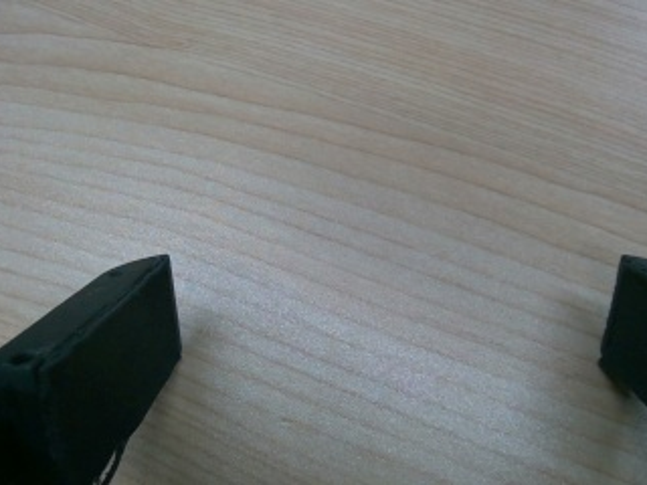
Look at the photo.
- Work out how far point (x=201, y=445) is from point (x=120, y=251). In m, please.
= 0.051
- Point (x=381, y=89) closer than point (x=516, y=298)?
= No
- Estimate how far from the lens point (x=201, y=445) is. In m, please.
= 0.090
